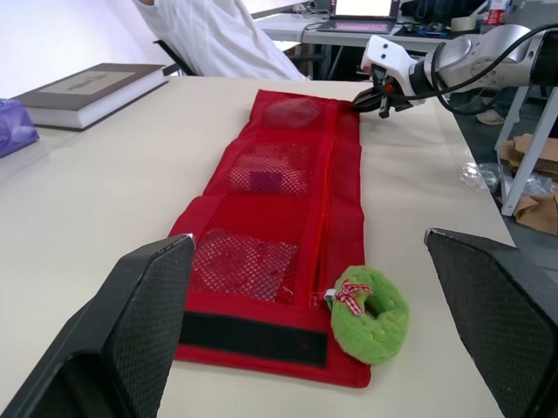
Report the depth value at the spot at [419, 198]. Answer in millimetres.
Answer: 369
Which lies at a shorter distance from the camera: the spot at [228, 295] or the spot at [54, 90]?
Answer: spot at [228, 295]
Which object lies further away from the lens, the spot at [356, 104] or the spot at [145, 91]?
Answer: spot at [145, 91]
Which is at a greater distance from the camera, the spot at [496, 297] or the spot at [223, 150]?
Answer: spot at [223, 150]
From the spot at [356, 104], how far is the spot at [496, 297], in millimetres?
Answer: 494
